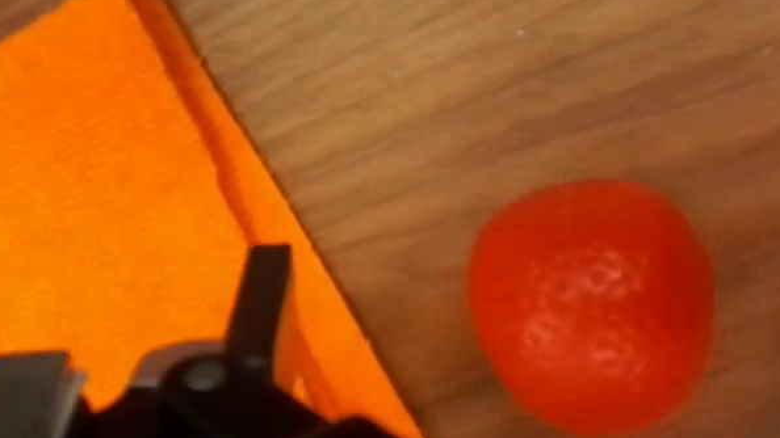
To get to the orange cloth near column 34, row 215, must the red ball move right or left in the picture?
Answer:
Left
Can you confirm whether the red ball is wider than 7 cm? (Y/N)
Answer:
N
